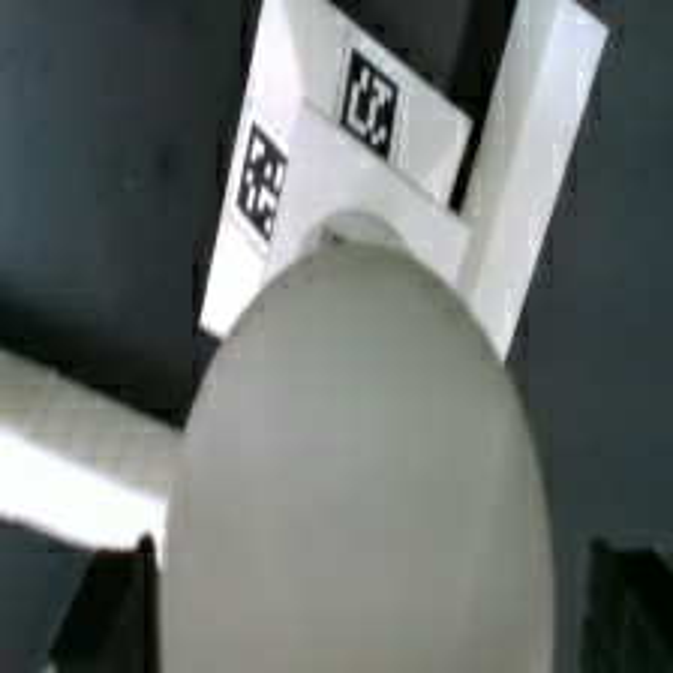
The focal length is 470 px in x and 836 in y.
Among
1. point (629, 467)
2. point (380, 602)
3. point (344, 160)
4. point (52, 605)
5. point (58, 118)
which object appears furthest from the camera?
point (629, 467)

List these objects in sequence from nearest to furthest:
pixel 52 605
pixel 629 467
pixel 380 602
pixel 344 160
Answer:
pixel 380 602
pixel 344 160
pixel 52 605
pixel 629 467

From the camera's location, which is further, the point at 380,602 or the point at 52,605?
the point at 52,605

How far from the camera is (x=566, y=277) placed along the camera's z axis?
0.725 ft

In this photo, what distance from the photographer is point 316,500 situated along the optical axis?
0.071m

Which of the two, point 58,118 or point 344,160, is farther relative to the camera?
point 58,118

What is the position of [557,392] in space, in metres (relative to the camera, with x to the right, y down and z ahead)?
(0.106, 0.017, 0.235)

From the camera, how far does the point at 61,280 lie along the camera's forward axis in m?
0.194

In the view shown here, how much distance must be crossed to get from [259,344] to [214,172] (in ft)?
0.424

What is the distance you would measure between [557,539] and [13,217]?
0.270 metres

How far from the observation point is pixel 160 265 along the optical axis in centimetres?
19.7

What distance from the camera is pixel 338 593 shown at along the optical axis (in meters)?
0.070

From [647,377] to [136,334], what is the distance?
24.4cm

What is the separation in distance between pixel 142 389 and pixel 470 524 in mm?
173

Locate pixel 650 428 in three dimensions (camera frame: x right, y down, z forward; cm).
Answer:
(16.0, 2.8, 24.7)

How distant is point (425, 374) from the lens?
74mm

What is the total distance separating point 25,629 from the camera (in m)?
0.229

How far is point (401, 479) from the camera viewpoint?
0.071m

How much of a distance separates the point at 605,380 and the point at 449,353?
0.651ft

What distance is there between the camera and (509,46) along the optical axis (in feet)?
0.620

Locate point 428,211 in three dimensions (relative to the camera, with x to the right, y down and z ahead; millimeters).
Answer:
(28, -22, 155)

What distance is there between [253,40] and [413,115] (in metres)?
0.065

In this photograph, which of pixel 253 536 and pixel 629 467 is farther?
pixel 629 467
